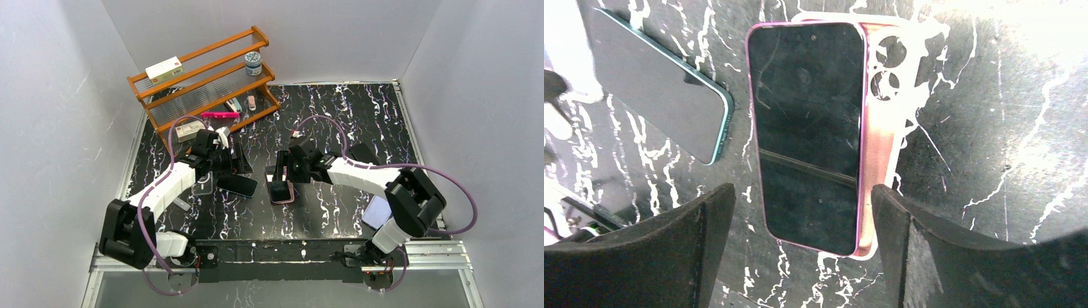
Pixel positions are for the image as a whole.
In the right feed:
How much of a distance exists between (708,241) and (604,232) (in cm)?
36.1

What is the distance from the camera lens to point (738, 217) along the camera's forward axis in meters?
0.252

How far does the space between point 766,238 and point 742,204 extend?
37 mm

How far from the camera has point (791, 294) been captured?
257mm

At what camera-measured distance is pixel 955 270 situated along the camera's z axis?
6.1cm

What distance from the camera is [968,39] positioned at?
131 mm

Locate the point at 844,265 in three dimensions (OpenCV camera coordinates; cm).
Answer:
(2.2, 8.4, 21.6)

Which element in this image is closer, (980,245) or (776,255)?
(980,245)

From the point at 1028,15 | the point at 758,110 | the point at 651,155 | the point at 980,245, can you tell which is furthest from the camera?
the point at 651,155

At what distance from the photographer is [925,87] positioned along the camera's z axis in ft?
0.481

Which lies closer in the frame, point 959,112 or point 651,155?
point 959,112

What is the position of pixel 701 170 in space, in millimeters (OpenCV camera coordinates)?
(-104, 12, 251)

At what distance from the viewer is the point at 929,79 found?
0.473ft

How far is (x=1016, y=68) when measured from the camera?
127 millimetres

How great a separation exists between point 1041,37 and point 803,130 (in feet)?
0.395

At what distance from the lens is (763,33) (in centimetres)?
15.3

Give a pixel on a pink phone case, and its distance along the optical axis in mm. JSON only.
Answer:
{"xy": [877, 148], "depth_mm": 169}

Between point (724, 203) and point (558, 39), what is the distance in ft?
0.950
